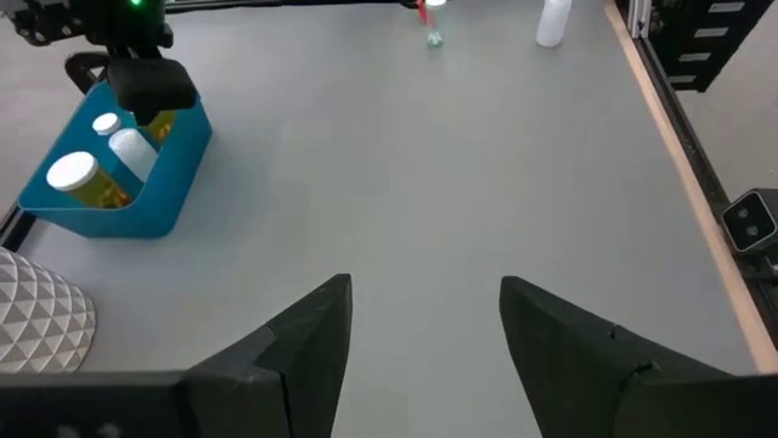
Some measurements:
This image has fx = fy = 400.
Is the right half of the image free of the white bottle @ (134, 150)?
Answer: yes
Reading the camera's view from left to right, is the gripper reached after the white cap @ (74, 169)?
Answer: yes
